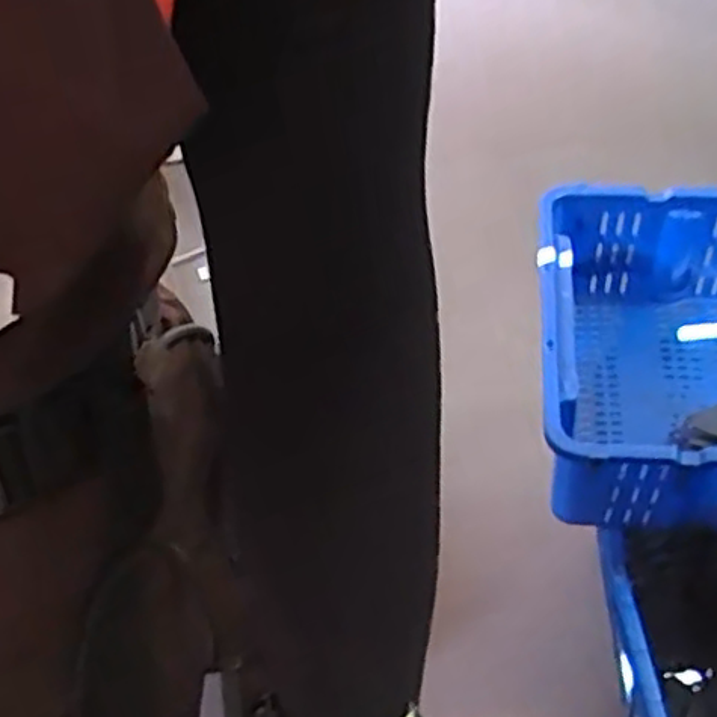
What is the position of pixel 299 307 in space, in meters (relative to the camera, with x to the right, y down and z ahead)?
(-0.022, -0.017, 0.359)

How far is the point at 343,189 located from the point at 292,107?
1.24 inches

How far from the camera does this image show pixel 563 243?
113.9cm

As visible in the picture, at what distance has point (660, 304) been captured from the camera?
1254mm

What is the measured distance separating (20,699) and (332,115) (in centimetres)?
30.3

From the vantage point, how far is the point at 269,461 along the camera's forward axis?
1.217 ft

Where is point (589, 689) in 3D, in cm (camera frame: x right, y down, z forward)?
(32.6, 46.3, 118.3)

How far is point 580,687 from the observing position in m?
1.188

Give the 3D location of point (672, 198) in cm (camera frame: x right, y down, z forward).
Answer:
(40.4, -19.6, 119.4)

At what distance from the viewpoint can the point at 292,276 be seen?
1.179 ft

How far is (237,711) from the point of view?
0.371 meters

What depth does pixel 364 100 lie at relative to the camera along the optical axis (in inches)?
13.19

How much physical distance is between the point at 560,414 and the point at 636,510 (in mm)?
160

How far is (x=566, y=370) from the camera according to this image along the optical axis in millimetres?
989

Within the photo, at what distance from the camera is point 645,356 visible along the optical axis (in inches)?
48.40
